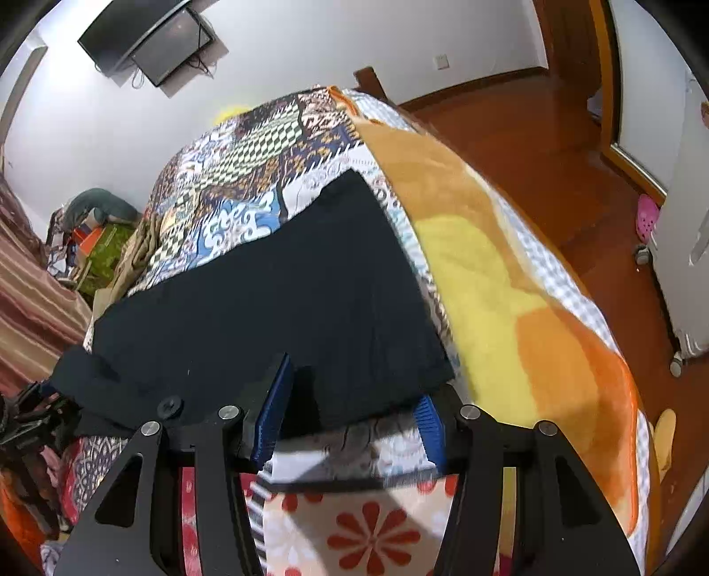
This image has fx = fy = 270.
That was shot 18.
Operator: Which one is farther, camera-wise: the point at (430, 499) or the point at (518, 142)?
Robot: the point at (518, 142)
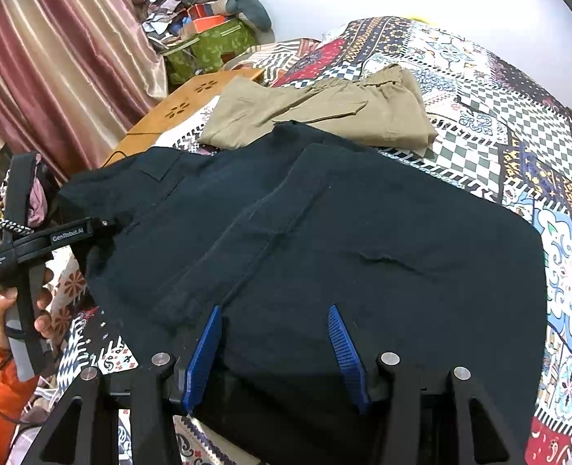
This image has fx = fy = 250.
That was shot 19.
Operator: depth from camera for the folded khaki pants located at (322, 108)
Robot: 274 mm
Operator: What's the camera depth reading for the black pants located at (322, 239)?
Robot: 150 mm
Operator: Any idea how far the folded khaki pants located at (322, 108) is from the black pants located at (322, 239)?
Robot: 197 mm
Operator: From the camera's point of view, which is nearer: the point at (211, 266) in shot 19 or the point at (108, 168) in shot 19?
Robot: the point at (211, 266) in shot 19
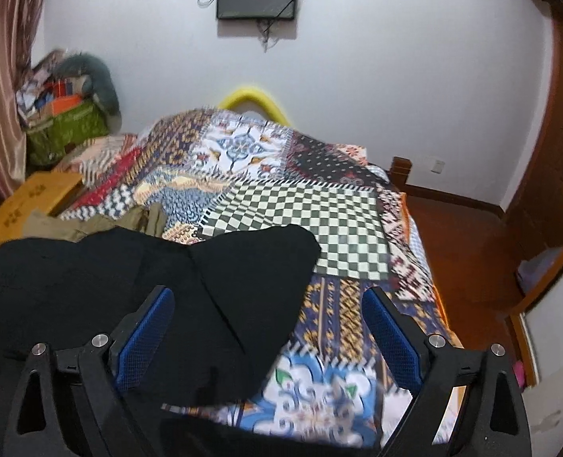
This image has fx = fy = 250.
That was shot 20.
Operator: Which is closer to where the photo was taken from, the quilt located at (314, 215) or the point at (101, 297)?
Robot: the point at (101, 297)
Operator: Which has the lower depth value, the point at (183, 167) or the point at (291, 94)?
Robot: the point at (183, 167)
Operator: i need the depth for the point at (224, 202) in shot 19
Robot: 199 mm
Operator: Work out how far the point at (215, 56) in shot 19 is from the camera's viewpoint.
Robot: 1160 mm
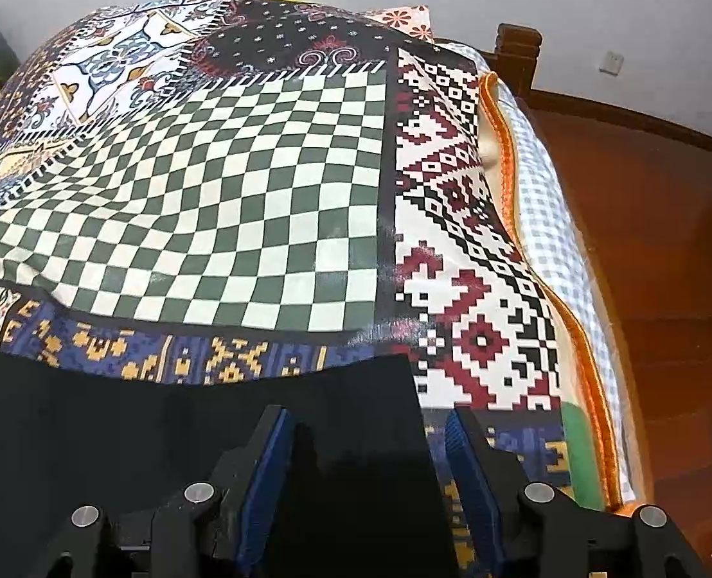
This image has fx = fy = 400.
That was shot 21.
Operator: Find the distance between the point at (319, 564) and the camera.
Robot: 100 mm
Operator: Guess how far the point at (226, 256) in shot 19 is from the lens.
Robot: 152 mm
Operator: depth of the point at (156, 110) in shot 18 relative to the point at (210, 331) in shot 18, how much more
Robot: 822 mm
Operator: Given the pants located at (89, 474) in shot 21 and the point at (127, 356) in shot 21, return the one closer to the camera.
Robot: the pants located at (89, 474) in shot 21
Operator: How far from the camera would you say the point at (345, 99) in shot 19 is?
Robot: 273 mm
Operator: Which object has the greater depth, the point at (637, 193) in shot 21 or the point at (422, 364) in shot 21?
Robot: the point at (637, 193) in shot 21
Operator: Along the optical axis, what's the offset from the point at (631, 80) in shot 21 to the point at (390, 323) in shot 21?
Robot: -906 mm
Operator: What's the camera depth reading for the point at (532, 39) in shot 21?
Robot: 504 mm
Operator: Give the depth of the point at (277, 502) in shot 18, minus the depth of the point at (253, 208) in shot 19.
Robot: -74 mm
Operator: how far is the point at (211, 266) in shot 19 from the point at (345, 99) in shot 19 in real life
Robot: 250 mm
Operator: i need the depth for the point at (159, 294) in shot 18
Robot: 242 mm
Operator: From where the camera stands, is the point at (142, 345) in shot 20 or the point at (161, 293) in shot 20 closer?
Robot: the point at (142, 345) in shot 20
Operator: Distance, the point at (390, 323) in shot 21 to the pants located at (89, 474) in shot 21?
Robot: 141 mm
